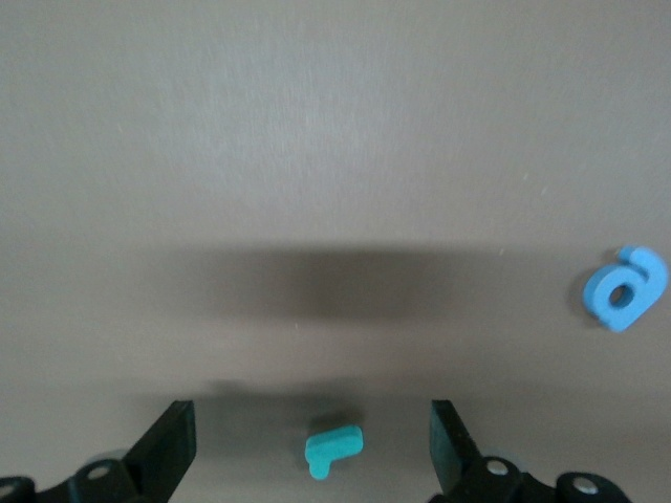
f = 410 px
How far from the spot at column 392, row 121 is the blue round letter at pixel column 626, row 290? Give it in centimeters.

12.1

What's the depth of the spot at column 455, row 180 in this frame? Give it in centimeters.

16.5

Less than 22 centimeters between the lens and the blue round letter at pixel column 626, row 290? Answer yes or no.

Yes

